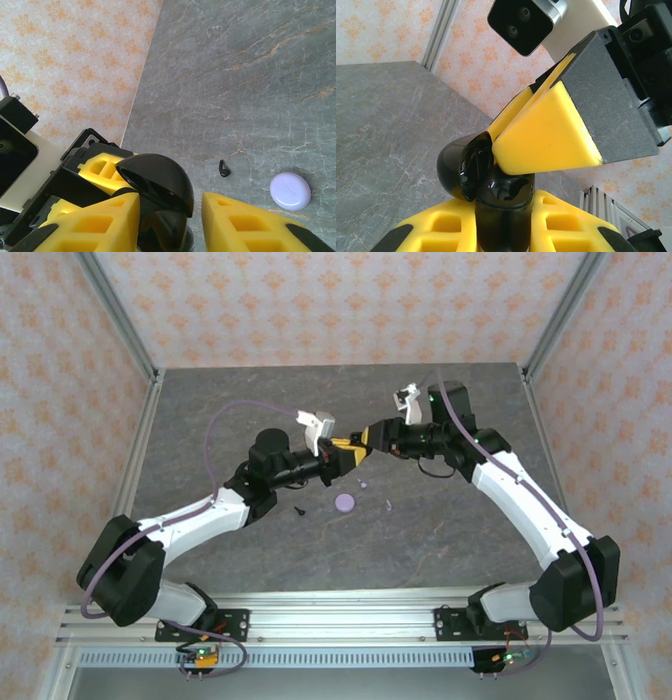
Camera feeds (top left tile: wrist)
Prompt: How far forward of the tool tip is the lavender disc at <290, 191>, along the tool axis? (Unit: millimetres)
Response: About 133 millimetres along the axis.

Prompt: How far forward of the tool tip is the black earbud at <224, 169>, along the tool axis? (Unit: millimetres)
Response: About 230 millimetres along the axis.

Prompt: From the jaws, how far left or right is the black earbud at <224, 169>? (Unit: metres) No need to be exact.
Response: Looks like 0.10 metres right.

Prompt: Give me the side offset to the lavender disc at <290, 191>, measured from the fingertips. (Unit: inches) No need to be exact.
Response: 6 inches right, approximately.

